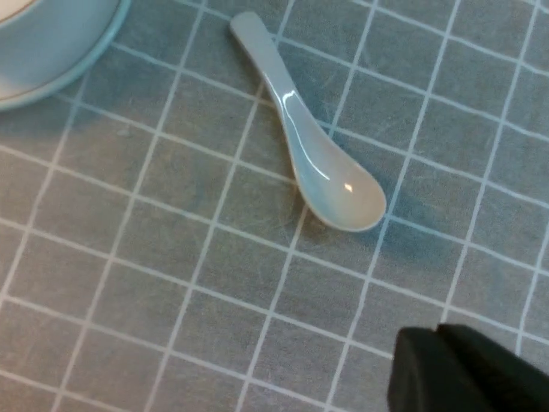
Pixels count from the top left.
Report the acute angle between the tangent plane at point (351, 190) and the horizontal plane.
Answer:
27 degrees
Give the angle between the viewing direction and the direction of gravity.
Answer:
11 degrees
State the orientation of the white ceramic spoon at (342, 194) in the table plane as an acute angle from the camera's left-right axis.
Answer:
57 degrees
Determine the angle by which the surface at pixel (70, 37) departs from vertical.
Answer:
86 degrees
